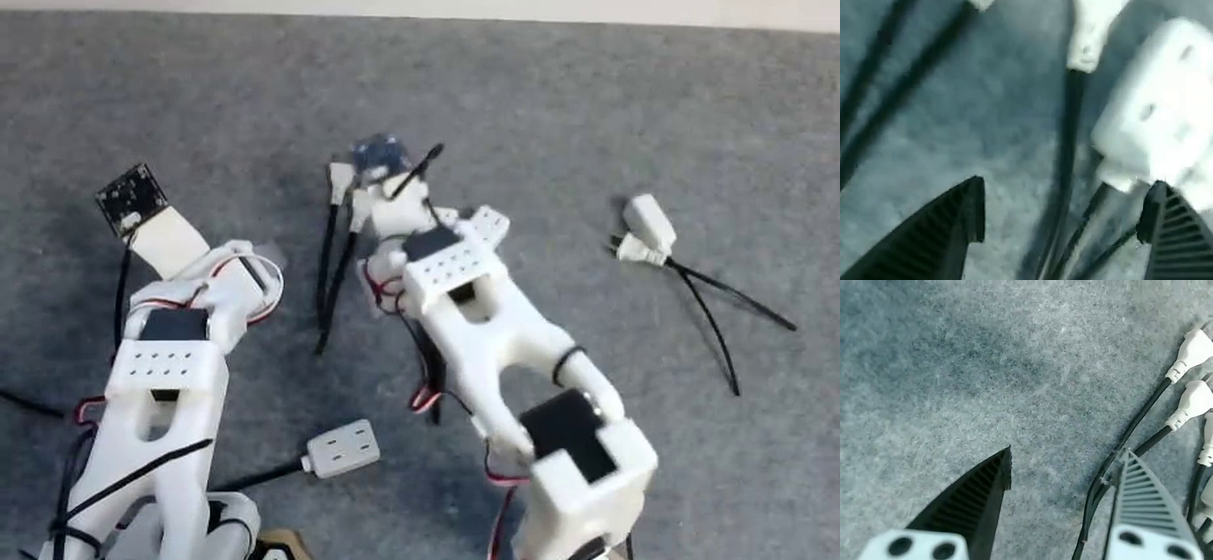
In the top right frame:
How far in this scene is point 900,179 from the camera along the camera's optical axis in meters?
0.145

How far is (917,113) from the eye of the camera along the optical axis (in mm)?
143

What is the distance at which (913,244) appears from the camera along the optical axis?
0.096m

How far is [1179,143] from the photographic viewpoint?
12.4 centimetres

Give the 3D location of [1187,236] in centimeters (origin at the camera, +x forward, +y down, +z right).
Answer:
(9.9, 2.3, 3.8)

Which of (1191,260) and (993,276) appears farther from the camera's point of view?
(993,276)

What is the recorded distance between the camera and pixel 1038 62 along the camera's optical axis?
0.465 feet

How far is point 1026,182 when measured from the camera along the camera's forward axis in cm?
14.5

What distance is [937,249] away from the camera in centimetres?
9.9

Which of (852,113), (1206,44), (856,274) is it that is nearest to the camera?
(856,274)

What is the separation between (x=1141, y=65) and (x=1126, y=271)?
0.242 ft

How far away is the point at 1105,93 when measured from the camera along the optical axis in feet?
0.465

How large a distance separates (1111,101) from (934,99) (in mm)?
61

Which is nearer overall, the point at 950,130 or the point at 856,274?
the point at 856,274

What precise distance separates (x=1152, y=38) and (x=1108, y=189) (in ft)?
0.176

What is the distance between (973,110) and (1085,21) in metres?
0.049

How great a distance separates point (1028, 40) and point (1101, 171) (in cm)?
5.2

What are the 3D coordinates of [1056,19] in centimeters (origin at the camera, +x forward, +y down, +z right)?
(14.1, -4.3, 1.1)

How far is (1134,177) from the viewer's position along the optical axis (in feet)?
0.435

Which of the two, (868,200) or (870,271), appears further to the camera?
(868,200)

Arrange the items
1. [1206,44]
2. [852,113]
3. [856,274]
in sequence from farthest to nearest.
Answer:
1. [852,113]
2. [1206,44]
3. [856,274]

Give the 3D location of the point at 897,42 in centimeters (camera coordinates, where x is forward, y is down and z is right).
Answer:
(14.1, -3.4, -4.5)

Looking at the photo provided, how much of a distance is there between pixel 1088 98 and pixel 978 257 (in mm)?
69
